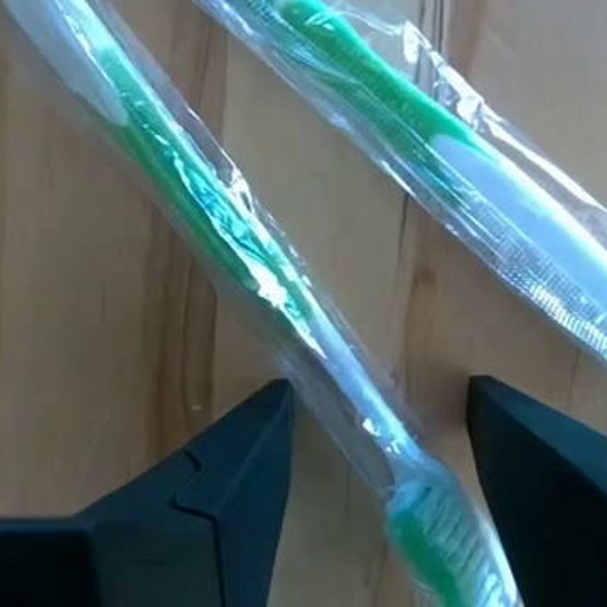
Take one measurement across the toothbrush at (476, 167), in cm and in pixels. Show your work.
Actual size ≈ 1.3 cm
Edge pixels: (448, 201), (493, 147)
Size in pixels = sqrt((493 - 448)^2 + (201 - 147)^2) = 70 px
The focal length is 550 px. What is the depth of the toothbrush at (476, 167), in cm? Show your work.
Depth = focal length * actual size / size in pixels = 550 * 1.3 / 70 = 10.2 cm
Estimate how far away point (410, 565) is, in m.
0.101
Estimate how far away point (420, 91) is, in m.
0.098
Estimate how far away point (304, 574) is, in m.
0.106
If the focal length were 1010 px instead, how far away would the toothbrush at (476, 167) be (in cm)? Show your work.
Depth = focal length * actual size / size in pixels = 1010 * 1.3 / 70 = 18.8 cm
